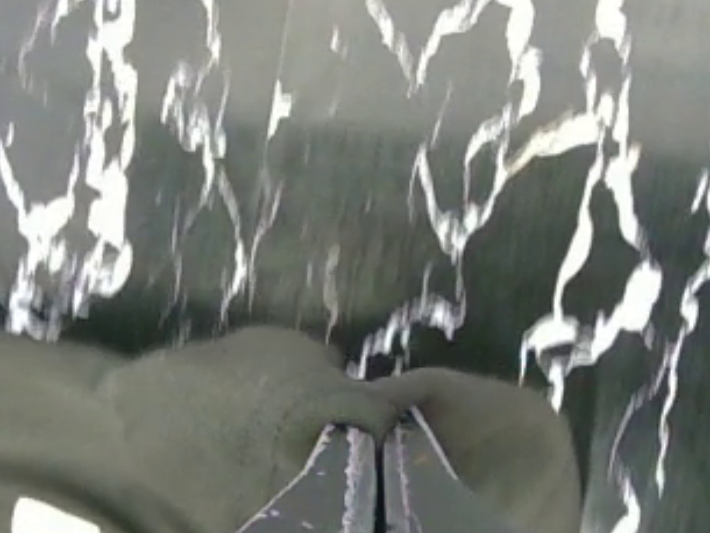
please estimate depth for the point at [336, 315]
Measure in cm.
36.2 cm
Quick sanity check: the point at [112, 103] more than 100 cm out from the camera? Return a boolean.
false
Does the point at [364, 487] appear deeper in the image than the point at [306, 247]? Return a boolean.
false
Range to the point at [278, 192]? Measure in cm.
37.2 cm
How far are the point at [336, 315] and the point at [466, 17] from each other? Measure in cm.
12.6 cm
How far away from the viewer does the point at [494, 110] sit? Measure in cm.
34.7 cm
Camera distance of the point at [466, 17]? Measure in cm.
35.2 cm
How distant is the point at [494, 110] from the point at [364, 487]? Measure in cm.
26.3 cm
